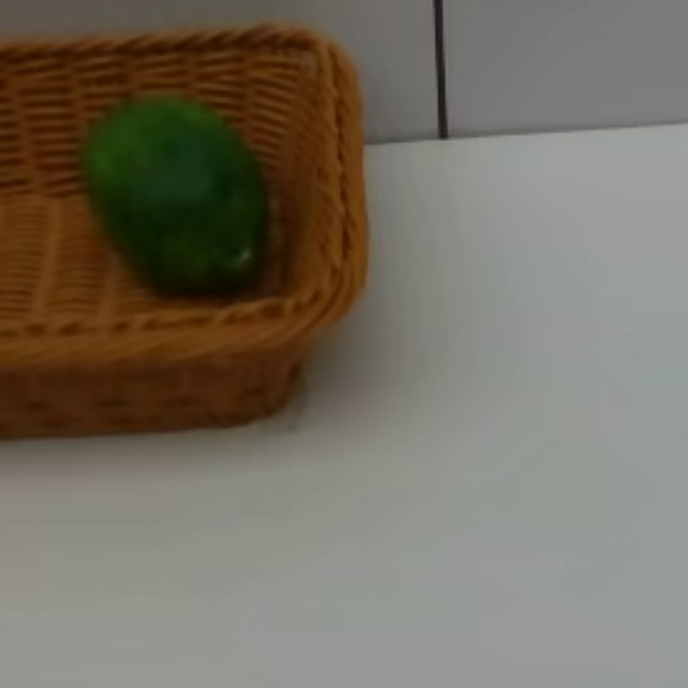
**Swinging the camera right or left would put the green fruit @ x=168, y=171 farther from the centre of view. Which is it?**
right

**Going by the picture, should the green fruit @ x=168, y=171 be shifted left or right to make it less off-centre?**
right

